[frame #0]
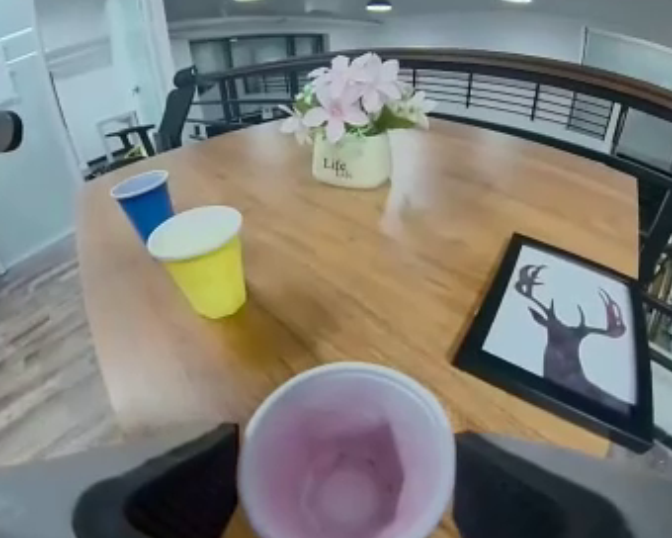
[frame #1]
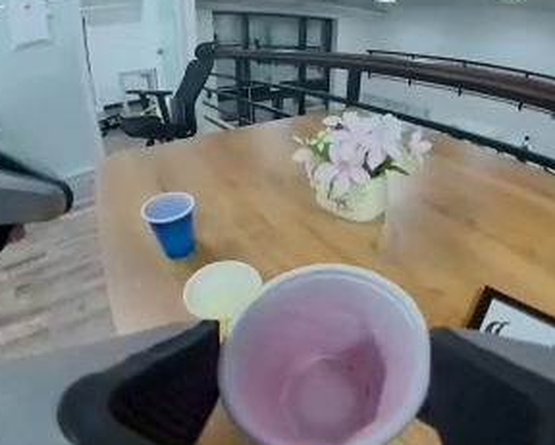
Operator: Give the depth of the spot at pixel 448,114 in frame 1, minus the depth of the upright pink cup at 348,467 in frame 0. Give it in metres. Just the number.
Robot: 5.11
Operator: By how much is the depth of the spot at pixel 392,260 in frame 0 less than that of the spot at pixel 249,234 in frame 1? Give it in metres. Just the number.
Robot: 0.17
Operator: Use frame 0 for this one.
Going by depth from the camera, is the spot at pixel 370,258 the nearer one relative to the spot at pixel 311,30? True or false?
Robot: true
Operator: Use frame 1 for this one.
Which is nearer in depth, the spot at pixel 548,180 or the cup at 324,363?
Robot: cup at 324,363
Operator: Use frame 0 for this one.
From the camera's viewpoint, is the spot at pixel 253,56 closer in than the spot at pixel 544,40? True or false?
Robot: false
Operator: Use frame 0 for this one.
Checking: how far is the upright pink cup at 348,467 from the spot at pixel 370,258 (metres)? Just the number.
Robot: 0.23
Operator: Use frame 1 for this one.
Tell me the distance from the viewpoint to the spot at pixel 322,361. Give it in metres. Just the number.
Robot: 0.11
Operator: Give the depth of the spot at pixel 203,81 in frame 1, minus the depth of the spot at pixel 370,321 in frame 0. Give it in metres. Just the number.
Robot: 2.06
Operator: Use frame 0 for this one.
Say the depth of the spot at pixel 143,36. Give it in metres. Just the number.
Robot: 2.12
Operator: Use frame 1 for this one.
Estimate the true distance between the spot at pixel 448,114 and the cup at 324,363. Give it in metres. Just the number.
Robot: 6.63
